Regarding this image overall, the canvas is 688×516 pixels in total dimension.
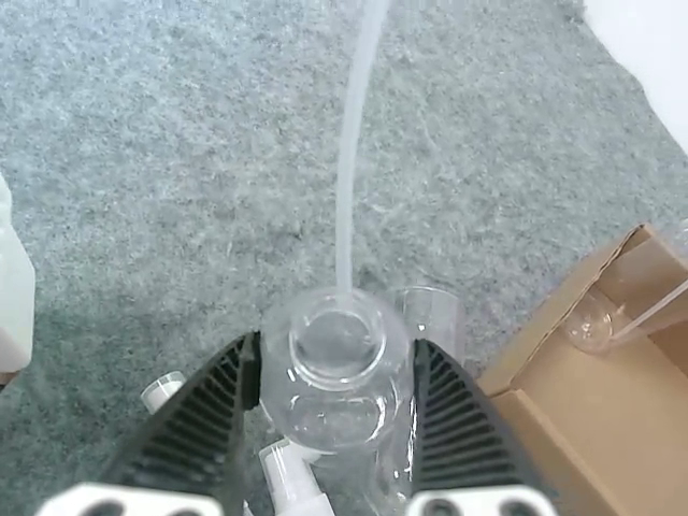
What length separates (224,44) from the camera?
0.286 meters

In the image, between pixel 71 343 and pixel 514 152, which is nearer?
pixel 71 343

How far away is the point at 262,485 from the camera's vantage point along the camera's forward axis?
195mm

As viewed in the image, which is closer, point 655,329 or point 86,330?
point 86,330

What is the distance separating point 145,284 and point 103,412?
55 millimetres

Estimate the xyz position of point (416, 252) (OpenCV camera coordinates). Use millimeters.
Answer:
(35, -4, 265)

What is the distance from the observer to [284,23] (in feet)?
1.012

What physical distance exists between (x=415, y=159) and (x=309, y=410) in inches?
7.72

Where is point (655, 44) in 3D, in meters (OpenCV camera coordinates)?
(0.263, -0.188, 0.423)

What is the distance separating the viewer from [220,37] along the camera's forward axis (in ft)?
0.945

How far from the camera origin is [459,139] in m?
0.312

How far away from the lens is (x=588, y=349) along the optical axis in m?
0.293

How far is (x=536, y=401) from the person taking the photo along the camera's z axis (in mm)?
272

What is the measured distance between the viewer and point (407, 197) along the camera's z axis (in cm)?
27.9

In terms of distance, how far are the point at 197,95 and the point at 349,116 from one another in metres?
0.086

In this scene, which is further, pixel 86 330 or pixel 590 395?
pixel 590 395

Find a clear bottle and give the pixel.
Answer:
(339,356)

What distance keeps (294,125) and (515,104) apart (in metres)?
0.167
